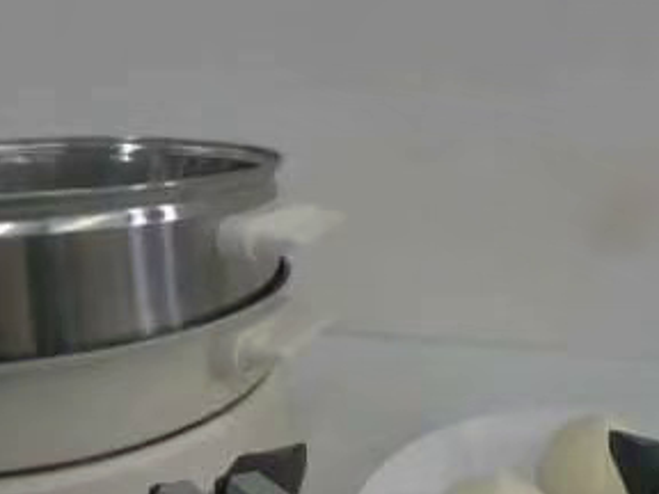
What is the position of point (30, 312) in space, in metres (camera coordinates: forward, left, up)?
(0.352, 0.131, -0.029)

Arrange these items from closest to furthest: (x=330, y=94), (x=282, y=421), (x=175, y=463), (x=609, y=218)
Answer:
1. (x=175, y=463)
2. (x=282, y=421)
3. (x=609, y=218)
4. (x=330, y=94)

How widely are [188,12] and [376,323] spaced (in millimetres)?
365

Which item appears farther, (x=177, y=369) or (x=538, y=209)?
(x=538, y=209)

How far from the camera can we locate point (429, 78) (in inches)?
28.50

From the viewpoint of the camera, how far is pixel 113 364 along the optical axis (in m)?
0.372

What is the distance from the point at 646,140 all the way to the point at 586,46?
10.2cm

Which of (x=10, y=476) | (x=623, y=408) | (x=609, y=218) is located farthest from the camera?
(x=609, y=218)

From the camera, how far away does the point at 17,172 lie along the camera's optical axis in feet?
2.032

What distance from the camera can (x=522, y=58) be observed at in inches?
27.18

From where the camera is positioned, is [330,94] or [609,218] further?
[330,94]

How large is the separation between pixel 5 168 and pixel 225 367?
1.008 ft

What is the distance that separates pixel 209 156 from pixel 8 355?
25.1 centimetres

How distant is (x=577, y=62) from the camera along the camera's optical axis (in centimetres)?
67.7

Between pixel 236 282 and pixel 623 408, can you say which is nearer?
pixel 236 282

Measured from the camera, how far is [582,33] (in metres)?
0.671

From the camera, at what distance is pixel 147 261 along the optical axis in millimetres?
374

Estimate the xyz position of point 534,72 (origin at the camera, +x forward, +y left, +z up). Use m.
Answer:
(0.690, -0.192, 0.163)

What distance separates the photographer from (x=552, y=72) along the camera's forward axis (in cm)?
68.5

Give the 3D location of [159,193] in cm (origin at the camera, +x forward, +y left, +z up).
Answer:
(37.7, 8.0, 2.5)

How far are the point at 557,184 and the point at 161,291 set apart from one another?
447 mm

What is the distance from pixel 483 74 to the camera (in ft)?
2.312

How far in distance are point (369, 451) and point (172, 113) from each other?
16.84 inches
